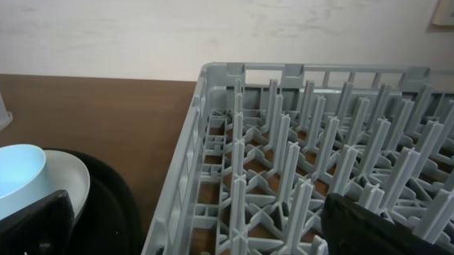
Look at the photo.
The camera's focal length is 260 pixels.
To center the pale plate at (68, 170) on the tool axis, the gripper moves 17 cm left and 15 cm down.
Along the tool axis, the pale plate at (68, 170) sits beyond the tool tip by 21 cm.
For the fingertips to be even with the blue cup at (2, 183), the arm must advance 14 cm.
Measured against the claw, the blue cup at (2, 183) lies left.
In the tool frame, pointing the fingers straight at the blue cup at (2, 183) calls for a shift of 20 cm left and 11 cm down.
